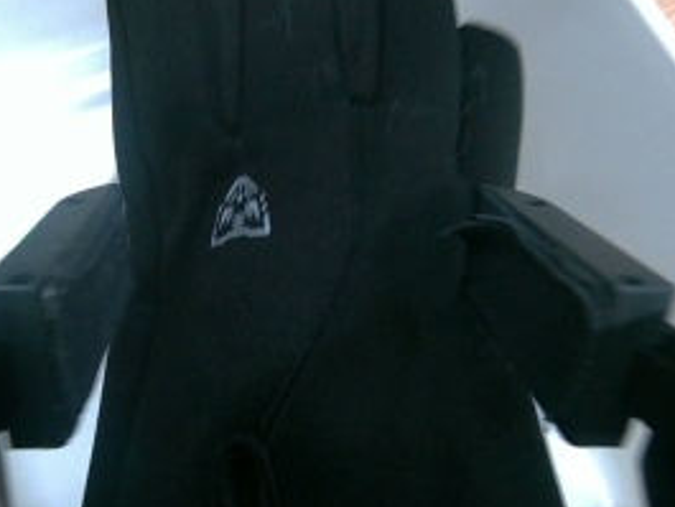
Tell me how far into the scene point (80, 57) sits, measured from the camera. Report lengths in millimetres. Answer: 200
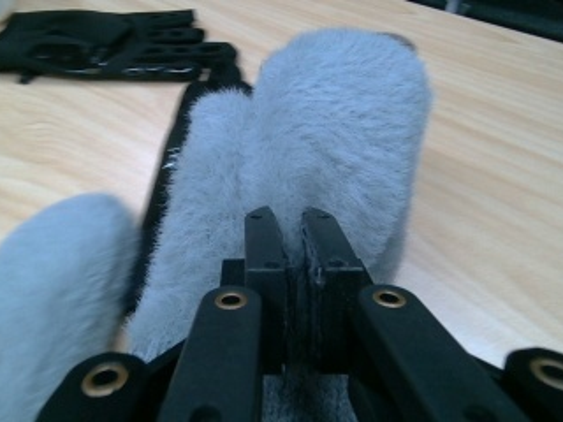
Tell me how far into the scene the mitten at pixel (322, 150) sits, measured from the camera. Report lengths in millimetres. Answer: 140
